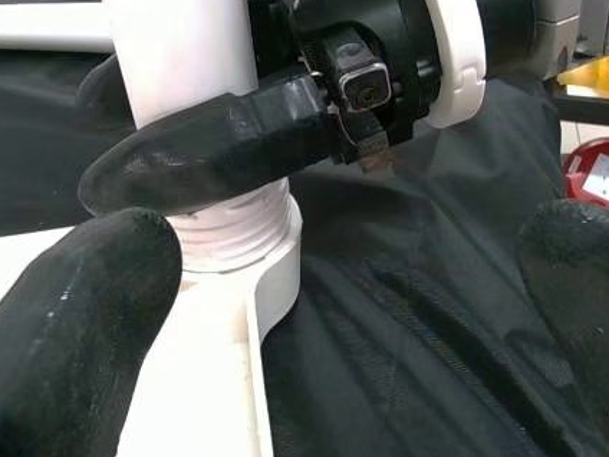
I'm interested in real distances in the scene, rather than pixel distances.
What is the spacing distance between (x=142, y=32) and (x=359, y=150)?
64 millimetres

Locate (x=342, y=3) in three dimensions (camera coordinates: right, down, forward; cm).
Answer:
(1.0, -5.7, 14.4)

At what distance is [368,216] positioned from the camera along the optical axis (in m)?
0.276

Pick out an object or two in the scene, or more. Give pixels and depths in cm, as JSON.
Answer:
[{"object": "corner socket", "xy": [239, 263], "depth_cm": 20.2}]

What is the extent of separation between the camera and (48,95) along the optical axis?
0.360 metres

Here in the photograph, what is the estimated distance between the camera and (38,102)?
35.4cm

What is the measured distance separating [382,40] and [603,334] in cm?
9.3

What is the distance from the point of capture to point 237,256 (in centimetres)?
20.0

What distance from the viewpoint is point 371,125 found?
0.155 meters

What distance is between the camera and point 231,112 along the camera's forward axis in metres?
0.144

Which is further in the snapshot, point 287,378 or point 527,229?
point 287,378

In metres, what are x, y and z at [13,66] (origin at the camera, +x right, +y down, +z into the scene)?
(-0.199, -0.111, 0.390)

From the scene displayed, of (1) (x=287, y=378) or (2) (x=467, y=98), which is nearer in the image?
(2) (x=467, y=98)

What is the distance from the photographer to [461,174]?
30.3 cm

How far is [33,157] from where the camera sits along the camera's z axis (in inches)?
12.50

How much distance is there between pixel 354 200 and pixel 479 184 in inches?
2.63

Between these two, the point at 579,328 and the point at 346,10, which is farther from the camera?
the point at 346,10

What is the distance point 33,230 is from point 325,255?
13.9 centimetres
